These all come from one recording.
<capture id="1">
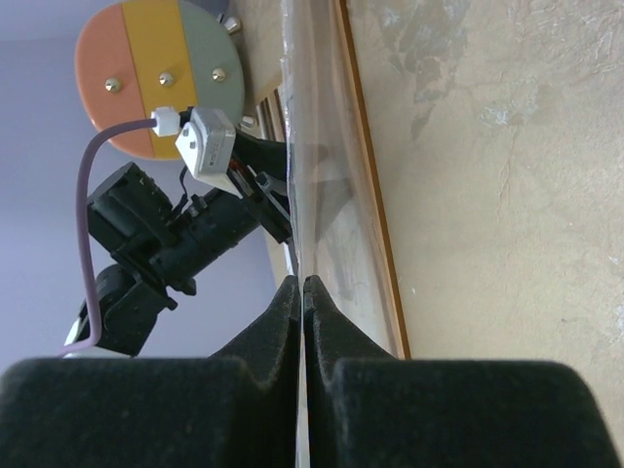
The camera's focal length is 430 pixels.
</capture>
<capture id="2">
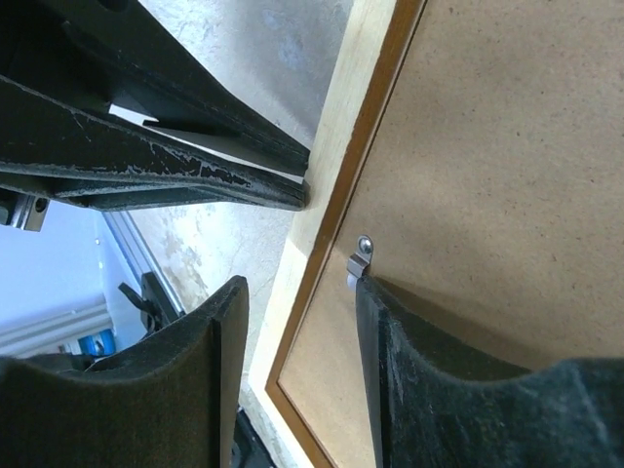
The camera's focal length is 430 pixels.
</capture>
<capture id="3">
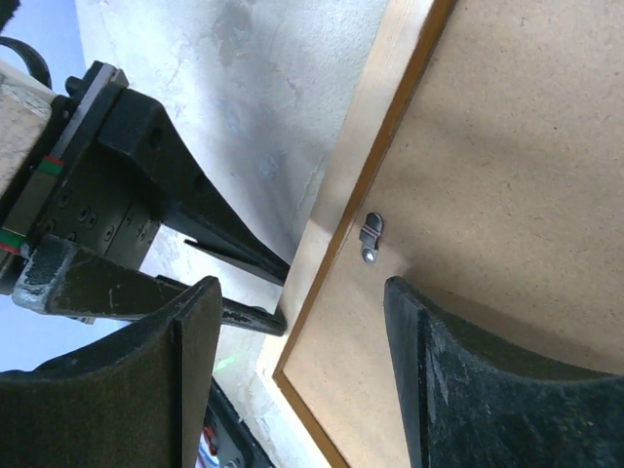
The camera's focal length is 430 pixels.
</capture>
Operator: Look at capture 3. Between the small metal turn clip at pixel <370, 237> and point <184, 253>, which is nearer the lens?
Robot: the small metal turn clip at pixel <370, 237>
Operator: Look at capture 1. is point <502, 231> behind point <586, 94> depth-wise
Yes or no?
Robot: yes
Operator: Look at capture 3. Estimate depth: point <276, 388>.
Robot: 0.243 metres
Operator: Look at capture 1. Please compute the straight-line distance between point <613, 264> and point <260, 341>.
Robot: 0.213 metres
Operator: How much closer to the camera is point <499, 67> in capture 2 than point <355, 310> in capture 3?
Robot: 0.083 metres
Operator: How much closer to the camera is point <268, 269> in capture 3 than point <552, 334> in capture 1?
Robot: 0.066 metres
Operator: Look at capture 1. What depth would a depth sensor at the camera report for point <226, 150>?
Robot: 0.330 metres
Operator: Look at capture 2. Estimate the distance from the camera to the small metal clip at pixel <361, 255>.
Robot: 0.151 metres
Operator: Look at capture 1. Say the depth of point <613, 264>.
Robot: 0.218 metres
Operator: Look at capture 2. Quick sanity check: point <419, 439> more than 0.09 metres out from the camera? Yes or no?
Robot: no
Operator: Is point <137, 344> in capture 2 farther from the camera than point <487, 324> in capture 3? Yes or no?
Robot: no
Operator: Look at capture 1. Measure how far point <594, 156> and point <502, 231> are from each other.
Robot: 0.078 metres
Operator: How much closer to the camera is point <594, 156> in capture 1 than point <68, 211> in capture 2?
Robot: 0.331 metres
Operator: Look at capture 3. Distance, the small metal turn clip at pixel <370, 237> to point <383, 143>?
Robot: 0.037 metres
